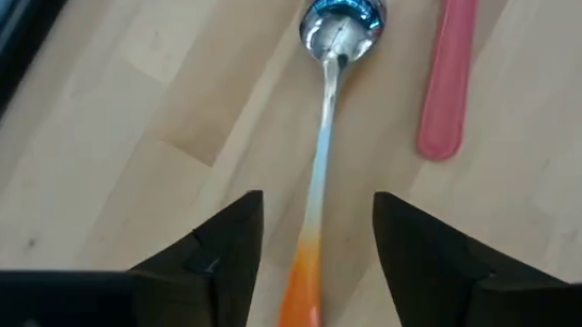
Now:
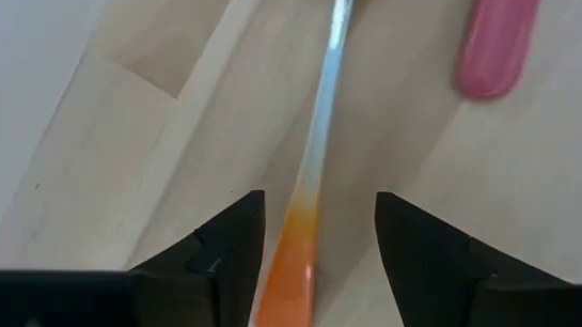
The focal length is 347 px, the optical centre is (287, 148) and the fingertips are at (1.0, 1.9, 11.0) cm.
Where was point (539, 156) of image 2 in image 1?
[487, 202]
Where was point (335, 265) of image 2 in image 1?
[337, 292]
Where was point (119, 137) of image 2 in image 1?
[165, 198]
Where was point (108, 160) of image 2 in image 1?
[156, 217]
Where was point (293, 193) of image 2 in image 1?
[302, 237]
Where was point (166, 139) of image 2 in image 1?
[202, 198]
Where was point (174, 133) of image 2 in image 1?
[209, 193]
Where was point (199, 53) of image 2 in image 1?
[228, 132]
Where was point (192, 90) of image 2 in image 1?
[224, 160]
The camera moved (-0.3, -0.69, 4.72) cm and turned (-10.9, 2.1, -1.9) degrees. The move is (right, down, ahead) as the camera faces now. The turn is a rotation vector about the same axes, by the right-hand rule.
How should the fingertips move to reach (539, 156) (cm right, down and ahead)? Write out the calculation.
Same point in image 1: (487, 202)
Lens distortion: small
With the camera's turn undone = (487, 202) rotated by (10.9, -2.1, 1.9) degrees = (467, 141)
Disparity in x = 467 − 539 = -72 px
Pixels from centre = 467 − 287 = 180 px
Depth = (focal length × move right − pixels from centre × move ahead) / disparity = (347 × (-0.3) − 180 × 4.72) / (-72) = (-104.1 − 849.6) / (-72) = -953.7 / (-72) = 13.2 cm
Right of the camera = (x − centre x) × depth / focal length = (539 − 287) × 13.2 / 347 = 9.6 cm
Down from the camera = (y − centre y) × depth / focal length = (156 − 148) × 13.2 / 347 = 0.3 cm
Offset = (right, down, depth) − fingertips = (9.6, 0.3, 13.2) − (1.0, 1.9, 11.0) = (8.6, -1.6, 2.2) cm
Between the fingers? no
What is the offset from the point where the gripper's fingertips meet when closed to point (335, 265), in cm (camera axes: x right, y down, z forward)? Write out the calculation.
Same point in image 1: (337, 292)
Lens distortion: small
With the camera's turn undone = (337, 292) rotated by (10.9, -2.1, 1.9) degrees = (318, 220)
Disparity in y = 220 − 265 = -45 px
Pixels from centre = 220 − 148 = 72 px
Depth = (focal length × move down − pixels from centre × move ahead) / disparity = (347 × (-0.69) − 72 × 4.72) / (-45) = (-239.43 − 339.84) / (-45) = -579.27 / (-45) = 12.9 cm
Right of the camera = (x − centre x) × depth / focal length = (335 − 287) × 12.9 / 347 = 1.8 cm
Down from the camera = (y − centre y) × depth / focal length = (265 − 148) × 12.9 / 347 = 4.3 cm
Offset = (right, down, depth) − fingertips = (1.8, 4.3, 12.9) − (1.0, 1.9, 11.0) = (0.8, 2.4, 1.9) cm
Between the fingers? no
